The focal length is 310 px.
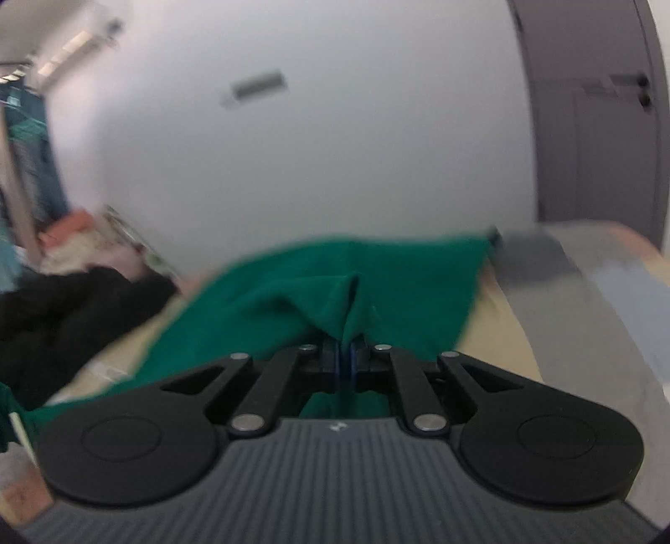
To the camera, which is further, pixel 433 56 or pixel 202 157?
pixel 202 157

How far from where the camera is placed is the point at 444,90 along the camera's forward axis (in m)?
1.32

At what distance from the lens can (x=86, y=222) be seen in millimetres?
1494

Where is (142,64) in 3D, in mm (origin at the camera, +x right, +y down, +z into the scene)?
(-1127, -1105, 1231)

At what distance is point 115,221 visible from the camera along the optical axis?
158.0 centimetres

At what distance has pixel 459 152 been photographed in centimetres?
145.8

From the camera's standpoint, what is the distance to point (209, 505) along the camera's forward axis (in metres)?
0.03

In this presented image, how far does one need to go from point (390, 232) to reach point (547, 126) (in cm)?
106.3

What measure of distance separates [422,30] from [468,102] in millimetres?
441

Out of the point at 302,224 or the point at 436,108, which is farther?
the point at 302,224

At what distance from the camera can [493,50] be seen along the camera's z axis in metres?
1.20

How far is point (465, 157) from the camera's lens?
1.47 m

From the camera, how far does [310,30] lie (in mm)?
1215

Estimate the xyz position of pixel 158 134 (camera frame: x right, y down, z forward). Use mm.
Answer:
(-1022, -694, 1427)

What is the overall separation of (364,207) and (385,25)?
0.98 meters

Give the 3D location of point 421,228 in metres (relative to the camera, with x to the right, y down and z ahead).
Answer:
(0.444, -0.162, 1.654)

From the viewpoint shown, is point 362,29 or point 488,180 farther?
point 488,180

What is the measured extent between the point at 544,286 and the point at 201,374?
1.626 ft

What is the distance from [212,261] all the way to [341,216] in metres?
0.83

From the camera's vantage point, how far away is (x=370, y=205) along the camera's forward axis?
63.08 inches

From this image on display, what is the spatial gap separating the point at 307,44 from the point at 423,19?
598 millimetres
